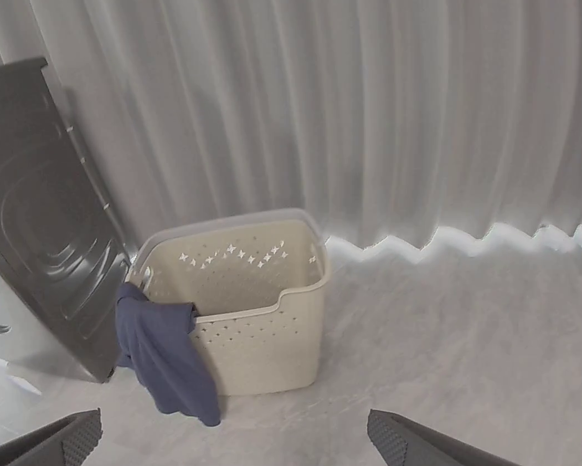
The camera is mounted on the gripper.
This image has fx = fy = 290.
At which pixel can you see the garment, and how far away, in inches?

column 164, row 359, 17 inches

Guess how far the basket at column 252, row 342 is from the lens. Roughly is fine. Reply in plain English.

It's 20 inches away.

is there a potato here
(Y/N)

N

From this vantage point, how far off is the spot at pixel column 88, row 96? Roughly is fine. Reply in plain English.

Around 28 inches.

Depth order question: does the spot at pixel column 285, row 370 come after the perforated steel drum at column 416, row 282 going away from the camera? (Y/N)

I can't spot any perforated steel drum.

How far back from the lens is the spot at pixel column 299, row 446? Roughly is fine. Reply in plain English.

Estimated at 20 inches.

